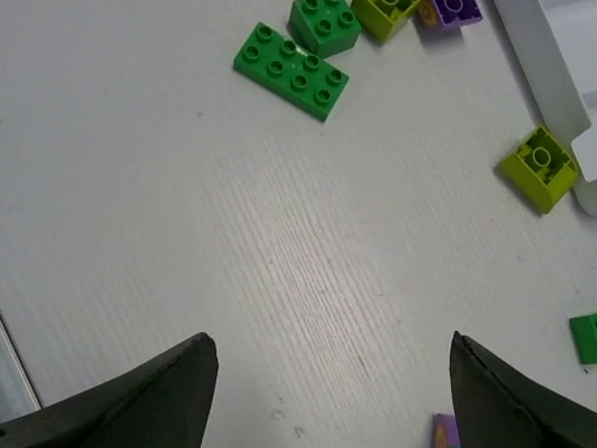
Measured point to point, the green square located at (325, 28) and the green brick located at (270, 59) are 3.8 centimetres apart.
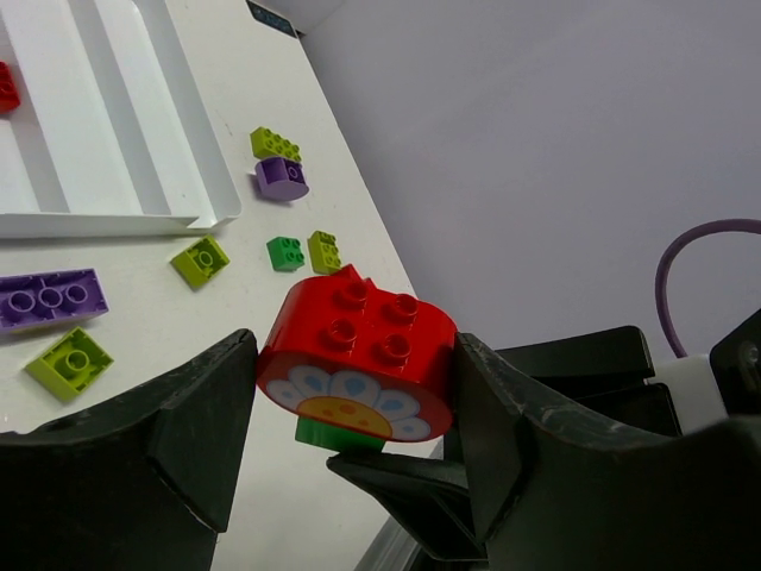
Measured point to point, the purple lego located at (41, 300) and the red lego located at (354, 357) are 24.9 centimetres apart.
